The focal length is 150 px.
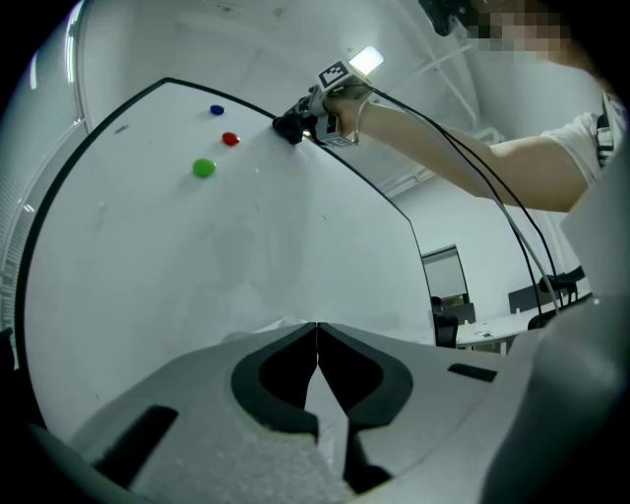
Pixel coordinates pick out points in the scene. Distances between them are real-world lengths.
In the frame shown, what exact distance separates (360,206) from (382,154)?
2.539 metres

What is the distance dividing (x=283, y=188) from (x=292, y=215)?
5.0cm

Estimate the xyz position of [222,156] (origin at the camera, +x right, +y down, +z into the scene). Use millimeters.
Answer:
(-132, -139, 170)

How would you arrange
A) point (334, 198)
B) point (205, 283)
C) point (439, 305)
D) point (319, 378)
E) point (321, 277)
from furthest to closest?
1. point (439, 305)
2. point (334, 198)
3. point (321, 277)
4. point (319, 378)
5. point (205, 283)

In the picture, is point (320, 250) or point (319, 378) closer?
point (319, 378)

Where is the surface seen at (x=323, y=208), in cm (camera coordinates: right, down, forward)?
(1.5, -8.5, 27.4)

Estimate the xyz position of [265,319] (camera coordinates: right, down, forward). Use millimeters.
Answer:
(-53, 71, 145)

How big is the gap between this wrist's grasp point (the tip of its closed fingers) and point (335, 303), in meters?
0.112

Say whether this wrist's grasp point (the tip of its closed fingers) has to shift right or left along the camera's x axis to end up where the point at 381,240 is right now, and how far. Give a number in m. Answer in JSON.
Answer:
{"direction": "right", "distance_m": 0.182}

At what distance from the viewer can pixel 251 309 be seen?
0.463ft

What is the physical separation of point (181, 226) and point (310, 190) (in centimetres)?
21.5

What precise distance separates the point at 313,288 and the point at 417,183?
248.8cm

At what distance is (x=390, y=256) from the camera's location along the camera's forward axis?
0.416 m

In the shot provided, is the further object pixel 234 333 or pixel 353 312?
pixel 353 312

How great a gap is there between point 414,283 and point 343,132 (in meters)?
0.566

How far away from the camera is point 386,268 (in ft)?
1.221

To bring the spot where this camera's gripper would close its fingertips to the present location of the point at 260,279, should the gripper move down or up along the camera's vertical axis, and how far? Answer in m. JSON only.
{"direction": "up", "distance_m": 0.024}

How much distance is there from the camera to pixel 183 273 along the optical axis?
4.34 inches

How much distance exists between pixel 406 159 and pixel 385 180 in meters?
0.629

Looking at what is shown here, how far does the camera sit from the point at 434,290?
5.830 feet

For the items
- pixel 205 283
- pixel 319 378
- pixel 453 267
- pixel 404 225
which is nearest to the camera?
pixel 205 283

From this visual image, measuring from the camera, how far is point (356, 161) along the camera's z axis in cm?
236.9

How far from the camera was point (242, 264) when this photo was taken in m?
0.151

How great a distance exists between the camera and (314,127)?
26.3 cm

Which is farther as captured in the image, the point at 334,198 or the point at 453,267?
the point at 453,267

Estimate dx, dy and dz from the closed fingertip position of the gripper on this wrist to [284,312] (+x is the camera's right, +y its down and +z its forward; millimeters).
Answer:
(-43, 15, 52)

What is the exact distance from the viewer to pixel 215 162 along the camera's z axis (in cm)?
16.0
